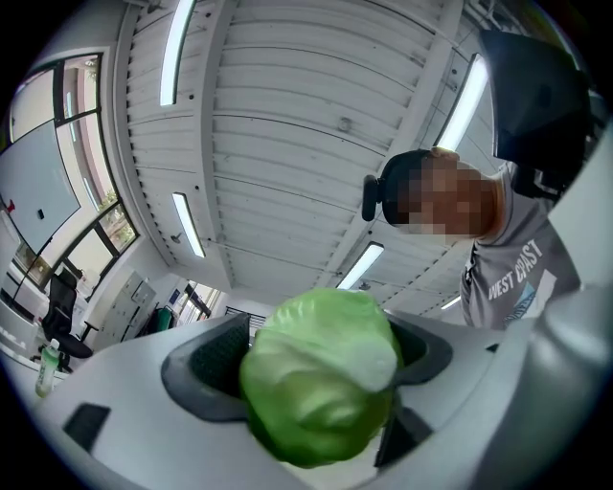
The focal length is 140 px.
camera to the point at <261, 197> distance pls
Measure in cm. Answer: ~172.5cm
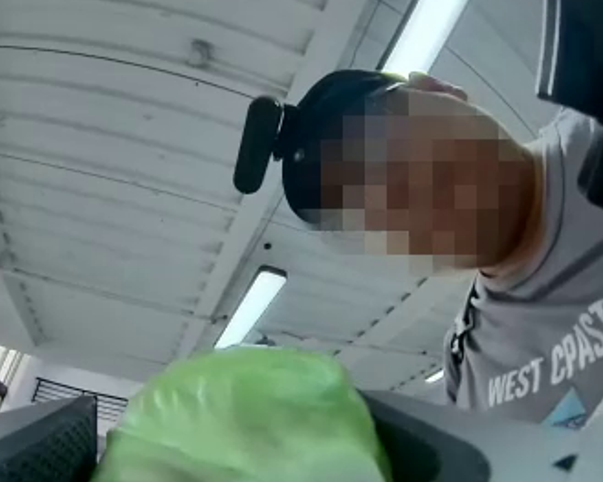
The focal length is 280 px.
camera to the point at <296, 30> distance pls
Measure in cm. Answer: ~123.2cm
